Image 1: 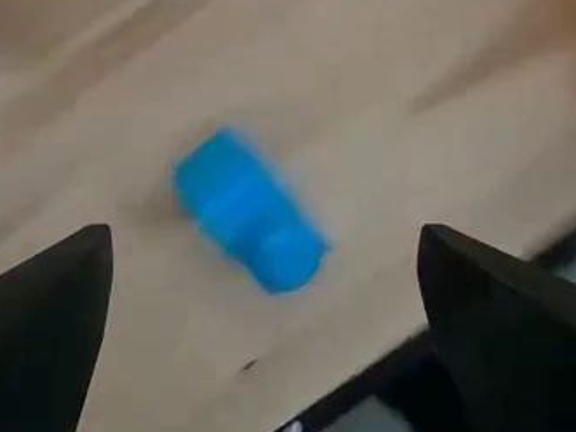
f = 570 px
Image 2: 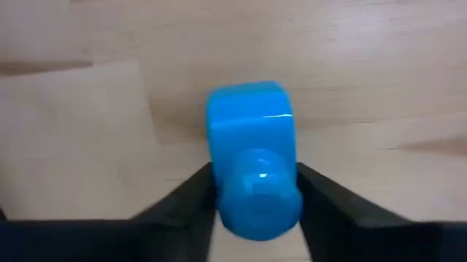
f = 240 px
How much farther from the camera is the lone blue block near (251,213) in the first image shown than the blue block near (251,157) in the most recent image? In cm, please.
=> 13.3 centimeters
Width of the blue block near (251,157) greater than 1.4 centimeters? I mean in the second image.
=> yes
